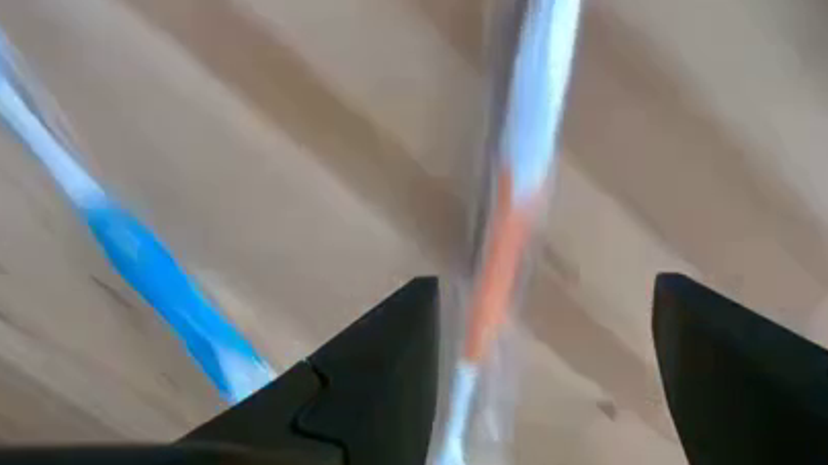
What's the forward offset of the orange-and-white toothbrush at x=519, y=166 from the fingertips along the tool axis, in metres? About 0.067m.
